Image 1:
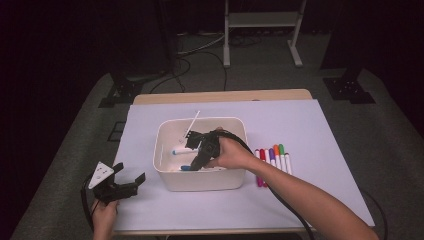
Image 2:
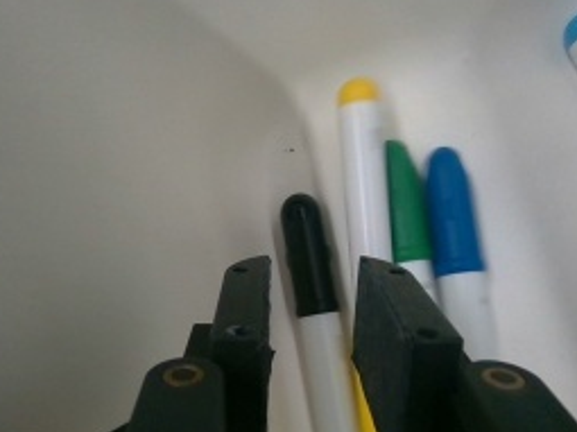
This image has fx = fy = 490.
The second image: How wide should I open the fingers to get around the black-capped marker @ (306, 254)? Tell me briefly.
1.5cm or so.
